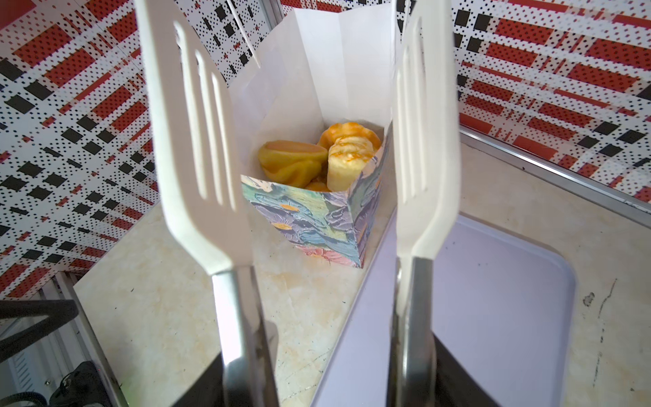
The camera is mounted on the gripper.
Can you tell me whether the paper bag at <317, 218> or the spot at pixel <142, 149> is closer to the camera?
the paper bag at <317, 218>

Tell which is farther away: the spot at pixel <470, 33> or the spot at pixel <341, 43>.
the spot at pixel <470, 33>

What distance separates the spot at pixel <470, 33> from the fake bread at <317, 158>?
0.343 meters

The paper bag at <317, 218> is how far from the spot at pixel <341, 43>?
0.194 meters

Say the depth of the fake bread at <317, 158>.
0.246 meters

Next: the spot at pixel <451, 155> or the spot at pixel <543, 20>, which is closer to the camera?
the spot at pixel <451, 155>

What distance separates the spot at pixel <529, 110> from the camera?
0.402 meters

